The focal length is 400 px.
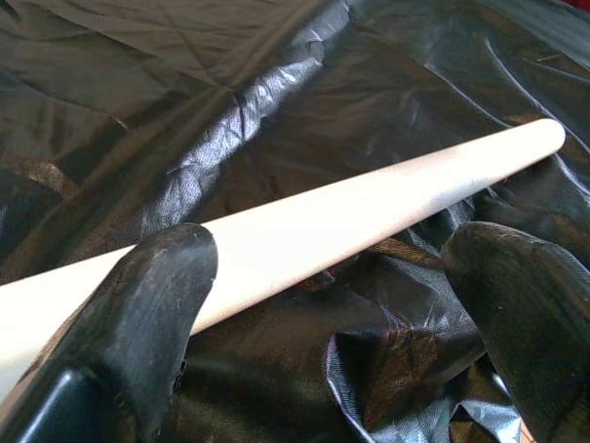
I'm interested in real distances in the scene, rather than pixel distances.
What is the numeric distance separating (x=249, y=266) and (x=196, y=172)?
0.311 ft

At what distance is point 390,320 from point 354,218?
1.57 inches

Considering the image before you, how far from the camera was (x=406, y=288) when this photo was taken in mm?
161

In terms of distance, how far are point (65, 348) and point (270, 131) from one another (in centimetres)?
20.0

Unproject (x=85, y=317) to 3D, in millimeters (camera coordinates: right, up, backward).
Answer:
(-32, -15, -62)

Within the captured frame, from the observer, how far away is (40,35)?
0.886ft

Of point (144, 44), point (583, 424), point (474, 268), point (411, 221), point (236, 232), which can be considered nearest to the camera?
point (583, 424)

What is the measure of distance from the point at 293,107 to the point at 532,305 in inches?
8.62

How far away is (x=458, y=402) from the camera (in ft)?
0.51

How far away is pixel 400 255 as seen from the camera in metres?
0.17

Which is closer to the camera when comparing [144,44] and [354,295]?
[354,295]

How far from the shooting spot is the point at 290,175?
219mm

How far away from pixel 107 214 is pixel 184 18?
237mm

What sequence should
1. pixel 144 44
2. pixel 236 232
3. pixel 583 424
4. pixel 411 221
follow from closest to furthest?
pixel 583 424 < pixel 236 232 < pixel 411 221 < pixel 144 44

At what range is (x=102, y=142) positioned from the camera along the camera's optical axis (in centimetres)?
20.2

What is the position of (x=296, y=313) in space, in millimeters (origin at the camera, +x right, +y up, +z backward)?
(1, -32, -139)

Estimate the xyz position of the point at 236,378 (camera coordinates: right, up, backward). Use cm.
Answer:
(-1.8, -4.9, -12.4)

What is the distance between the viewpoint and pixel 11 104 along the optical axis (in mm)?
210

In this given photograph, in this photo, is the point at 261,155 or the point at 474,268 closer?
the point at 474,268

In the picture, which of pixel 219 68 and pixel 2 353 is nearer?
pixel 2 353

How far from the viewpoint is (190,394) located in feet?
0.39

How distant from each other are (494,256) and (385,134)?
187mm

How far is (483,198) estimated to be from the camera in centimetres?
22.1
